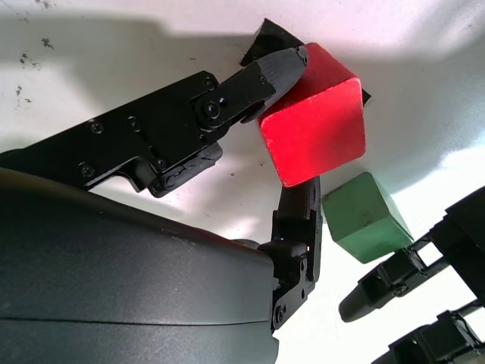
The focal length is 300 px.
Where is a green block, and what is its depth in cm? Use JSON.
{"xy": [367, 216], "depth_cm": 21.1}
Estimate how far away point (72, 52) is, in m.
0.17
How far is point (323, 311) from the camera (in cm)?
37.5
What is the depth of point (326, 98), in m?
0.12
